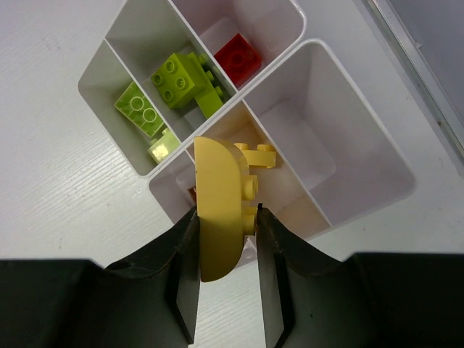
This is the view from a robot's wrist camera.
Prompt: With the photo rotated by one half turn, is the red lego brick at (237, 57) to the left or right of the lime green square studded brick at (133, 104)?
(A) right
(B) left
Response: B

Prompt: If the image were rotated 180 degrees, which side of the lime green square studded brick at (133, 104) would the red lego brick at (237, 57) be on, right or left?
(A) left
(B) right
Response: A

